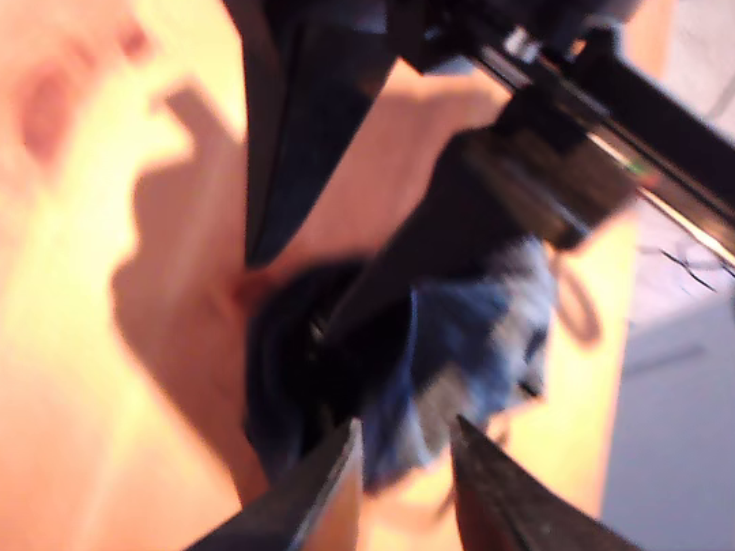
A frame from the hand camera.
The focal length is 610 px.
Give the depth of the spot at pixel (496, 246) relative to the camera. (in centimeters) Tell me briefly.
Estimated at 11.9 cm.
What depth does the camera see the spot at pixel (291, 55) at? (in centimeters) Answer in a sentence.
I'd estimate 13.3 cm.
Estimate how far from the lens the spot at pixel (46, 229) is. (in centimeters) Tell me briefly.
About 22.0 cm.
